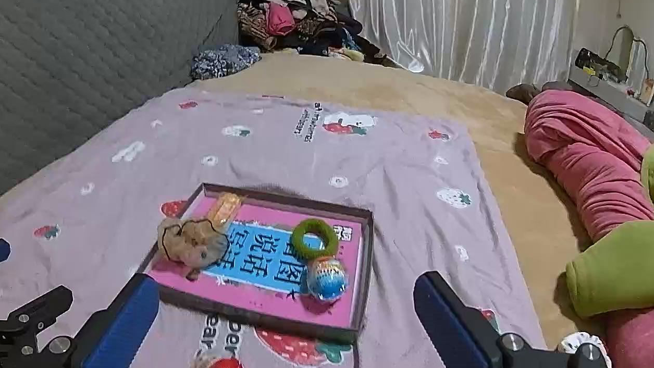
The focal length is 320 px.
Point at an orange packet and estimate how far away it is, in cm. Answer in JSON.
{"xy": [224, 208], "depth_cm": 51.0}
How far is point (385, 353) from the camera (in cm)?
32.6
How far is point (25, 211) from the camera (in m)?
0.479
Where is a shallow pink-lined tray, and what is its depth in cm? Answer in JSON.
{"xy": [356, 304], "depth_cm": 39.0}
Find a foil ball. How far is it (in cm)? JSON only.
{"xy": [326, 277], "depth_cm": 37.7}
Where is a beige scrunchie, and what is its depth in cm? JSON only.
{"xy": [192, 239], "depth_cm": 43.5}
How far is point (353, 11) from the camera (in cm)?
220.5
